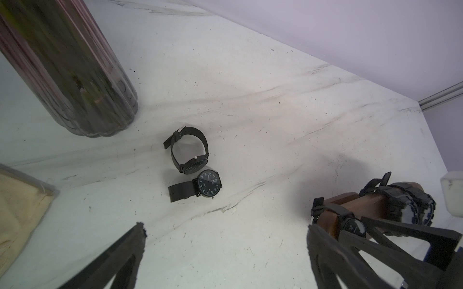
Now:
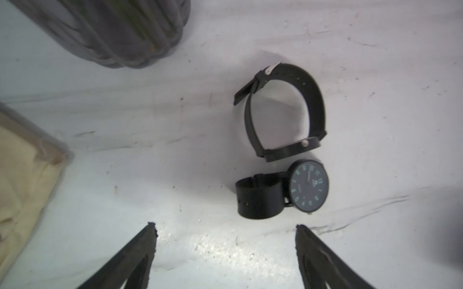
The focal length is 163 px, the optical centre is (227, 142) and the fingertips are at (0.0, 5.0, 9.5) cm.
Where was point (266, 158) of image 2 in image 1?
[184, 172]
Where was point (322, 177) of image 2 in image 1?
[217, 178]
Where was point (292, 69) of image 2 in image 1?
[191, 128]
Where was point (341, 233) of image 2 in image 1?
[235, 208]
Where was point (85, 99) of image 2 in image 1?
[72, 156]
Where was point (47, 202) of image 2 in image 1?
[36, 226]
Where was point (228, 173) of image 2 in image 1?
[165, 186]
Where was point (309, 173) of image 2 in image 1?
[209, 176]
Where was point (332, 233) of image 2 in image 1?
[230, 209]
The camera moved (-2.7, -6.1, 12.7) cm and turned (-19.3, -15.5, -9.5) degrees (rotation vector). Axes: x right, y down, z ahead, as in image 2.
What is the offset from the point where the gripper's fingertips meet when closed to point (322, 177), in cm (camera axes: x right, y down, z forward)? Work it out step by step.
In image 1: (217, 178)
Lens distortion: small
Without the rotation = (217, 178) rotated by (19.3, 15.5, 9.5) degrees = (260, 124)
Disparity in x = 260 − 322 = -62 px
Pixels from centre = 260 − 227 = 33 px
Depth = (focal length × move right − pixels from centre × move ahead) / disparity = (163 × (-2.7) − 33 × 12.7) / (-62) = (-440.1 − 419.1) / (-62) = -859.2 / (-62) = 13.9 cm
Right of the camera ≈ 8.1 cm
Down from the camera ≈ 2.8 cm
From the fingertips = (right, down, depth) − fingertips = (8.1, 2.8, 13.9) − (0.0, 5.0, 9.5) = (8.1, -2.2, 4.4) cm
Is that point where the fingertips would close? no
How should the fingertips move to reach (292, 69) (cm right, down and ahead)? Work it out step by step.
In image 1: (191, 128)
Lens distortion: small
Without the rotation = (191, 128) rotated by (19.3, 15.5, 9.5) degrees = (242, 67)
Disparity in x = 242 − 292 = -50 px
Pixels from centre = 242 − 227 = 15 px
Depth = (focal length × move right − pixels from centre × move ahead) / disparity = (163 × (-2.7) − 15 × 12.7) / (-50) = (-440.1 − 190.5) / (-50) = -630.6 / (-50) = 12.6 cm
Right of the camera ≈ 5.0 cm
Down from the camera ≈ -5.3 cm
From the fingertips = (right, down, depth) − fingertips = (5.0, -5.3, 12.6) − (0.0, 5.0, 9.5) = (5.0, -10.3, 3.1) cm
Is that point where the fingertips would close? no
